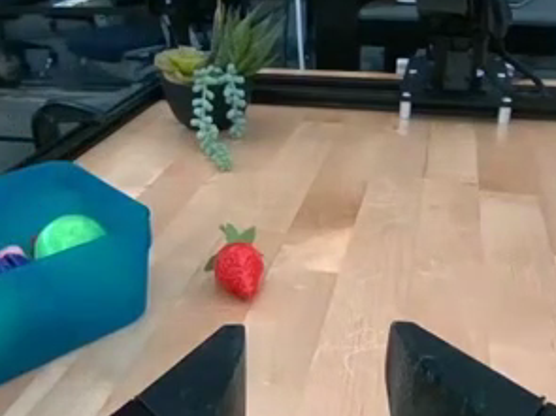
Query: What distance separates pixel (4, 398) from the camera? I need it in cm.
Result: Approx. 30.0 centimetres.
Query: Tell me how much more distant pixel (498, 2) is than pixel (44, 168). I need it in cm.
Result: Approx. 24.7 centimetres.
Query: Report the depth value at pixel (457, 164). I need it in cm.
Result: Approx. 56.7 centimetres.
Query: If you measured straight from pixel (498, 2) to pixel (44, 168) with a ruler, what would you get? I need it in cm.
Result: Approx. 49.3 centimetres.
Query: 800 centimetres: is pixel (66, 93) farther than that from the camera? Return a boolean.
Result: False
